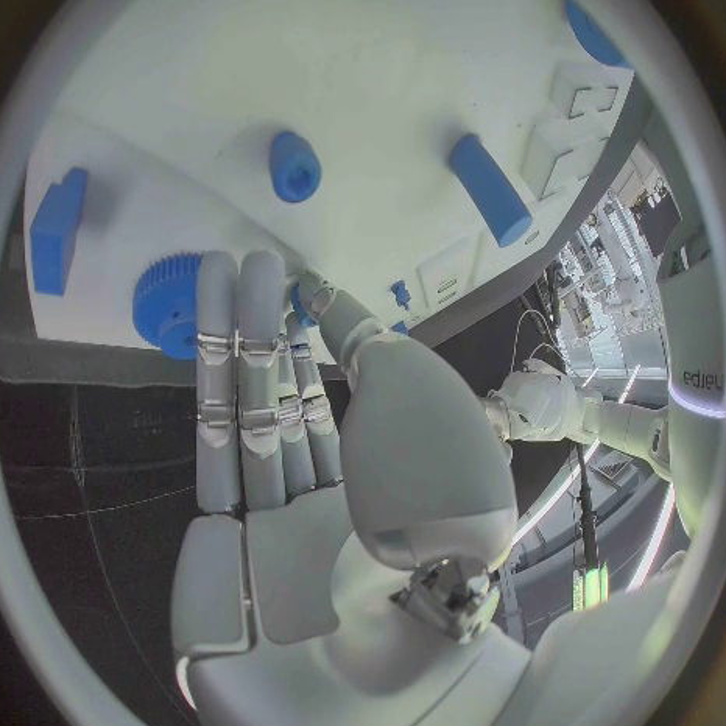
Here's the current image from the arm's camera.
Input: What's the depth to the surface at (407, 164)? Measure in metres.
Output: It's 0.069 metres away.
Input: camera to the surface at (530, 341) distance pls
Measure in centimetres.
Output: It's 64.2 centimetres away.
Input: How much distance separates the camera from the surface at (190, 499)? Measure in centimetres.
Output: 49.0 centimetres, roughly.
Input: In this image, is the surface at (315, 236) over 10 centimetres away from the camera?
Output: no
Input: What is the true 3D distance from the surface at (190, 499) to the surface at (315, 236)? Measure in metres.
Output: Straight line: 0.784 metres.
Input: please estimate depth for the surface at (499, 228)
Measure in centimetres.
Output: Approximately 6.2 centimetres.
